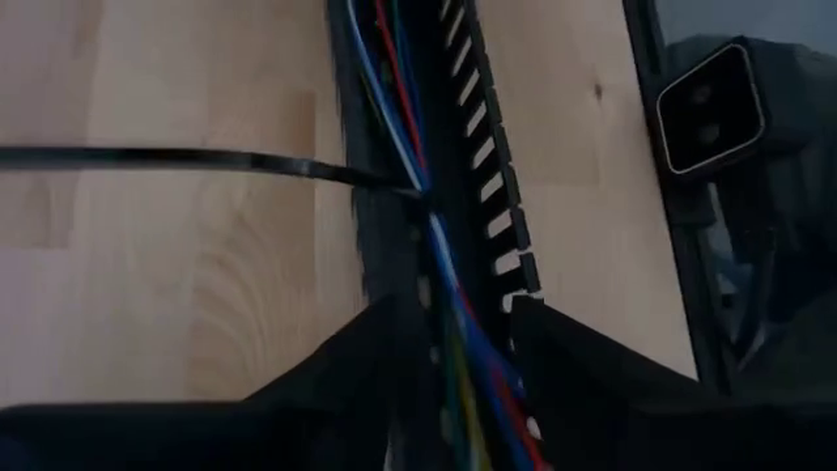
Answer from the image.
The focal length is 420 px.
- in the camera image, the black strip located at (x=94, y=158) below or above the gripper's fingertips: above
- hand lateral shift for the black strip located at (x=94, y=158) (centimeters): 13.4 to the left
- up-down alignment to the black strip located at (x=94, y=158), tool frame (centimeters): 3.0 up
